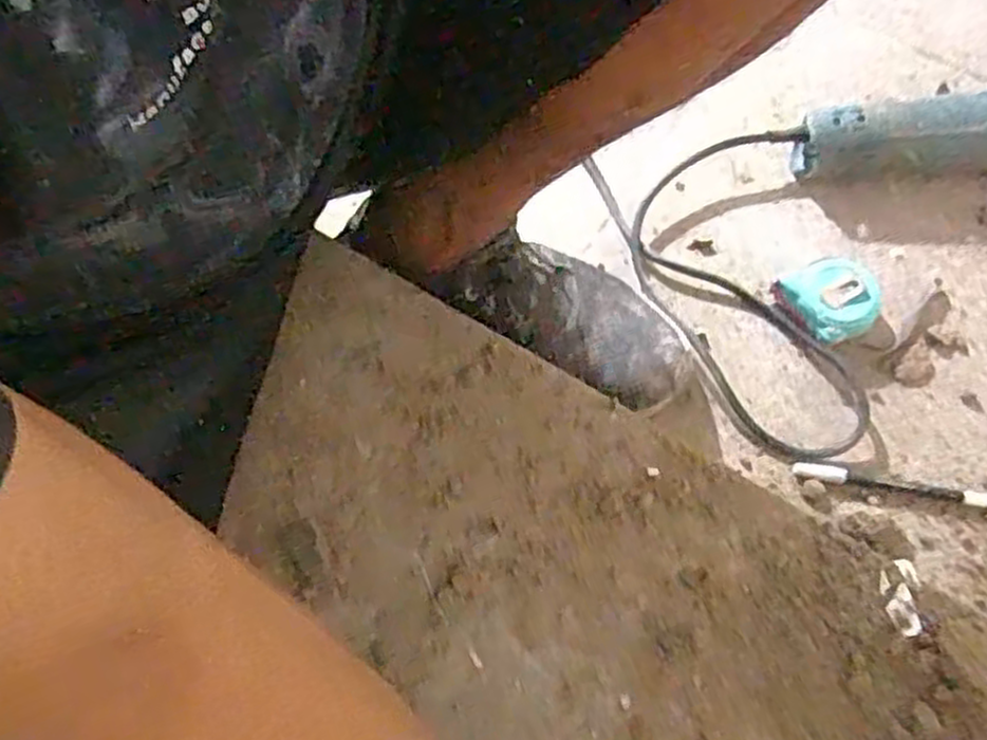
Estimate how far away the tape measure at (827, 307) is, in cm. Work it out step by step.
Opposite edges: (773, 296), (882, 296)
Real size: about 8.7 cm
Size in pixels = 882 - 773 = 109 px
Focal length: about 820 px
Distance from the camera = focal length * real size / size in pixels = 820 * 8.7 / 109 = 65.4 cm
